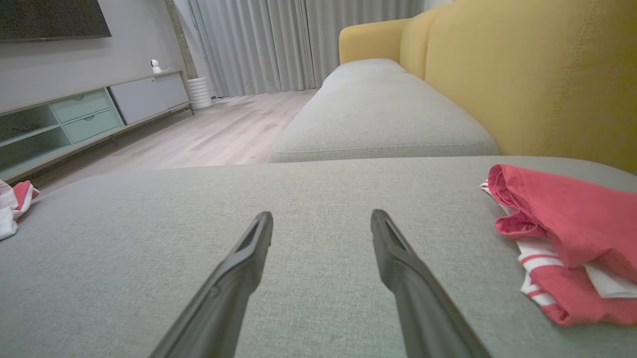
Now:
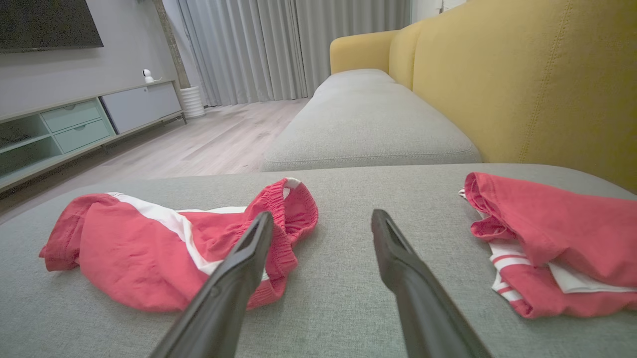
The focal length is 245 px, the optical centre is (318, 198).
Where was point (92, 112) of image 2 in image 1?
[100, 102]
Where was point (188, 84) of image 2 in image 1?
[195, 75]
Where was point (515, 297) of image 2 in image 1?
[548, 301]
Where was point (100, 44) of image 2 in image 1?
[108, 34]
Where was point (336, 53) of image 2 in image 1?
[345, 43]
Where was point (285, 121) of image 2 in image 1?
[293, 112]
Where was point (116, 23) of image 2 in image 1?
[124, 13]
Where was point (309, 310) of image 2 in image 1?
[321, 310]
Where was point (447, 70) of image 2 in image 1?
[463, 58]
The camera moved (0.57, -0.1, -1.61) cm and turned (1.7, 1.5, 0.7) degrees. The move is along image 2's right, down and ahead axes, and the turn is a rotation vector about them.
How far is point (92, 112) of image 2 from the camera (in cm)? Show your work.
In image 1: (100, 102)
Lens distortion: too large to triangulate
Depth by eye ≈ 179.3 cm
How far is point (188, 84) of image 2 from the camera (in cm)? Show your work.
In image 1: (195, 75)
Lens distortion: small
Corrected for the turn = (195, 75) rotated by (-1.7, -1.5, -0.7) degrees = (187, 84)
Disparity in x = 187 − 188 = -1 px, too small to triangulate
Depth by eye ≈ 309.0 cm
